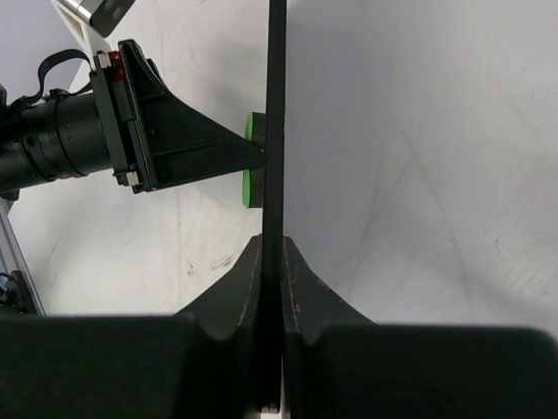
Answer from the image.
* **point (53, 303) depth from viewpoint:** 0.514 meters
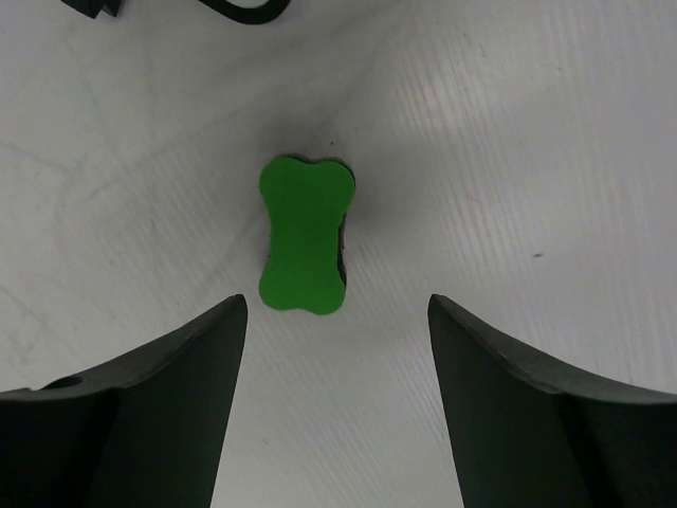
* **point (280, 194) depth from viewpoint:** 0.173 meters
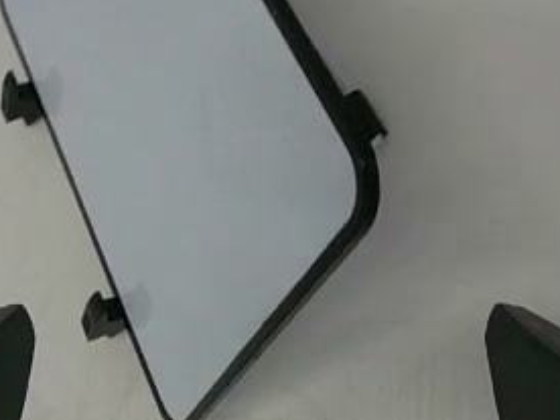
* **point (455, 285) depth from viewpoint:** 0.358 meters
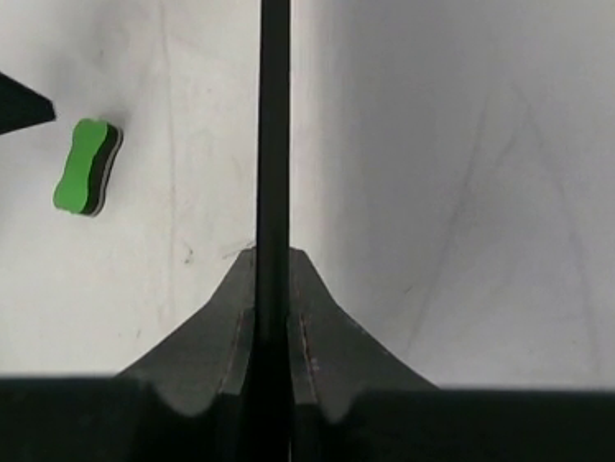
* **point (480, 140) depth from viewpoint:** 0.322 meters
